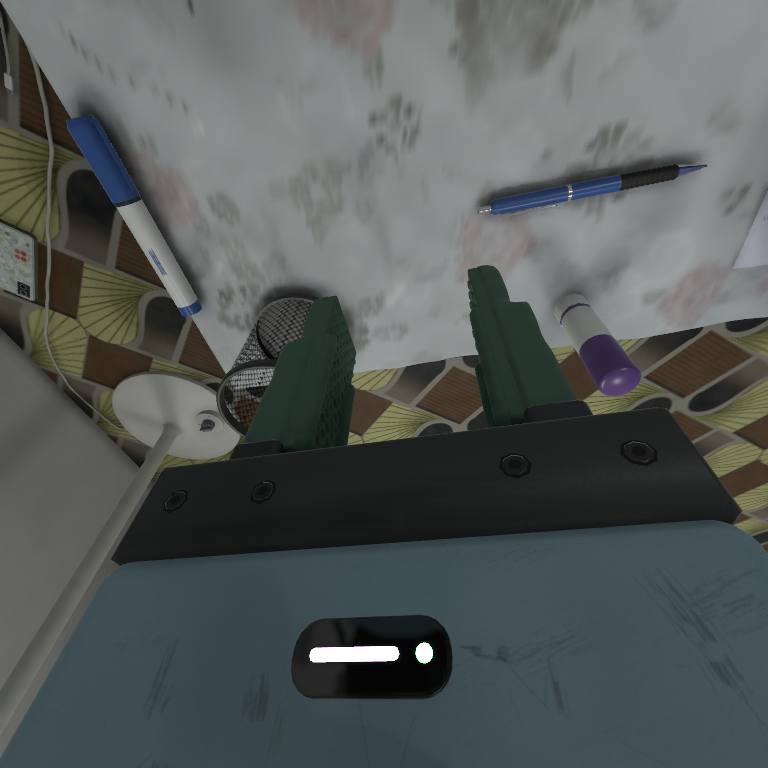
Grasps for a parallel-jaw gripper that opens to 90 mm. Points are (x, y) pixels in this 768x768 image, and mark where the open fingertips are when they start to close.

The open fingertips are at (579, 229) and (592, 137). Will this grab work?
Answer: Yes

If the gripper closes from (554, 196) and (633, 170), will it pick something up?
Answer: No

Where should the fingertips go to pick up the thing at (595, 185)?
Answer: [[582, 211], [588, 159]]

